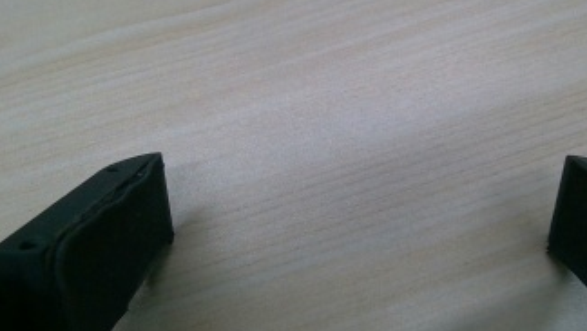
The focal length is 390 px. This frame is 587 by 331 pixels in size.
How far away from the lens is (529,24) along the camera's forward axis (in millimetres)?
123

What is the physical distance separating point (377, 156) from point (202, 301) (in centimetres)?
5.9

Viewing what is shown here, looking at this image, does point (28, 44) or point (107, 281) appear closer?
point (107, 281)

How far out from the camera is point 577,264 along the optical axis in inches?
2.99

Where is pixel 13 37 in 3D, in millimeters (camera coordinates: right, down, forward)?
(-92, -43, 135)

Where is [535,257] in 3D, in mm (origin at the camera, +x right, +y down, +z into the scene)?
(61, 23, 95)

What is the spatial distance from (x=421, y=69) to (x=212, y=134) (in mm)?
66

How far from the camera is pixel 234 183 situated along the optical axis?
0.359 ft

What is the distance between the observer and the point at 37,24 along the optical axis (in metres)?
0.137

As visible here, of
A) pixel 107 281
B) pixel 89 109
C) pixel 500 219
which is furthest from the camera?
pixel 89 109

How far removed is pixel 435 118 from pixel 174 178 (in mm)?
76

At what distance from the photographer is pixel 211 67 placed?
12.5 cm

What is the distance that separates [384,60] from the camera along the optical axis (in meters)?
0.121

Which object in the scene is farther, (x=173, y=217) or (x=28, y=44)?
(x=28, y=44)

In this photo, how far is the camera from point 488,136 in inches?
4.29

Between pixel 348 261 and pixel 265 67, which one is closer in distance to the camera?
pixel 348 261

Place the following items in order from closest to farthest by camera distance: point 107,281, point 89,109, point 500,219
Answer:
point 107,281
point 500,219
point 89,109

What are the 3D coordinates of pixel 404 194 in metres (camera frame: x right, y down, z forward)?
(0.030, 0.008, 0.105)

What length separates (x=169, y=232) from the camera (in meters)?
0.101

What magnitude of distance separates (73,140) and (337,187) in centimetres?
7.7

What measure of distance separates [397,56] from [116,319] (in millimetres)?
101

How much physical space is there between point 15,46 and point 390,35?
122 mm

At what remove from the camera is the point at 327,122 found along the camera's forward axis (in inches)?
4.51
